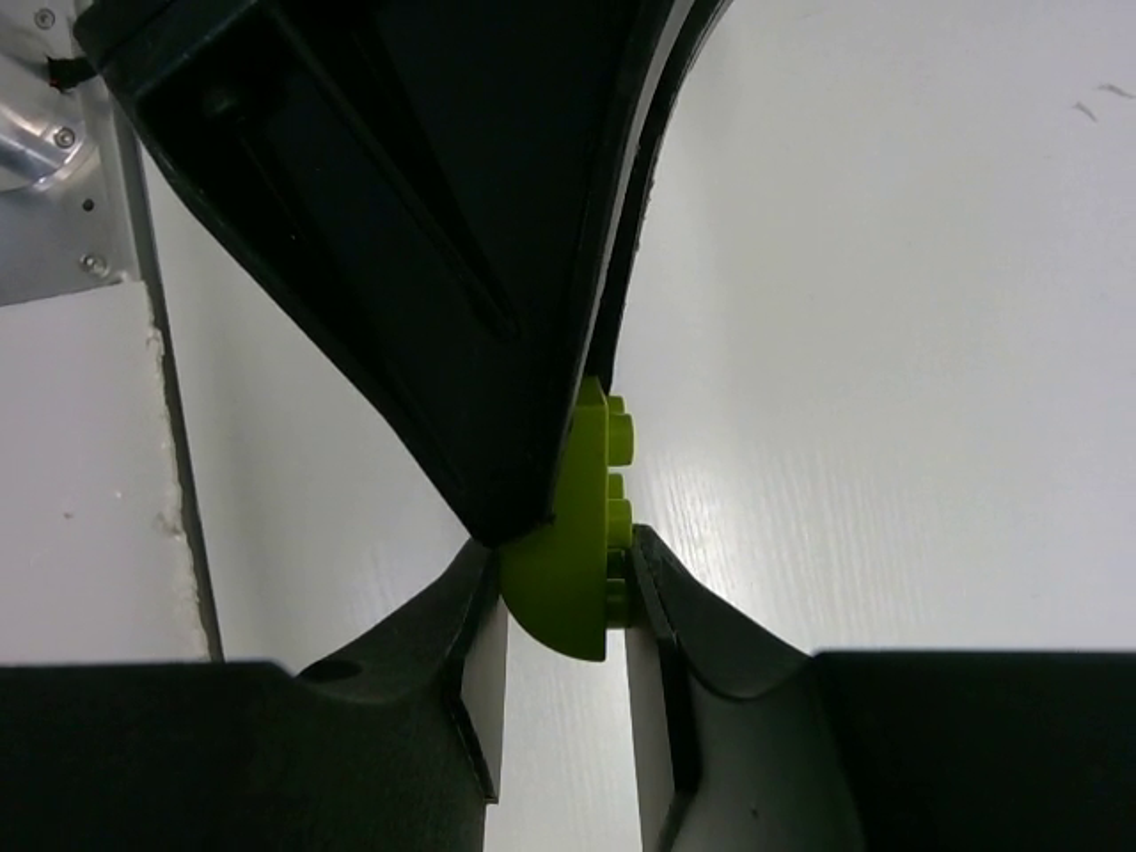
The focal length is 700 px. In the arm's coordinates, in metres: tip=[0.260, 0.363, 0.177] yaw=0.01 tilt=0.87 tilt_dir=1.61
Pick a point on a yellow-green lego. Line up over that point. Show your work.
Yellow-green lego: pixel (561, 595)
Spot straight below the gripper: (567, 536)
Gap right in the picture ≈ 0.000 m
Gap up in the picture ≈ -0.008 m
Picture right, in the arm's axes = (cos(yaw), sin(yaw)) = (cos(0.01), sin(0.01)) = (1.000, 0.010)
Picture up, in the arm's axes = (-sin(yaw), cos(yaw)) = (-0.010, 1.000)
Move = gap right × picture right + gap up × picture up = 0.000 × (1.000, 0.010) + (-0.008) × (-0.010, 1.000) = (0.000, -0.008) m
Goal = tip + move = (0.260, 0.363) + (0.000, -0.008) = (0.260, 0.355) m
Distance to move = √(0.000² + (-0.008)²) = 0.008 m
Lined up already (within 0.02 m)? 0.008 < 0.02, so yes
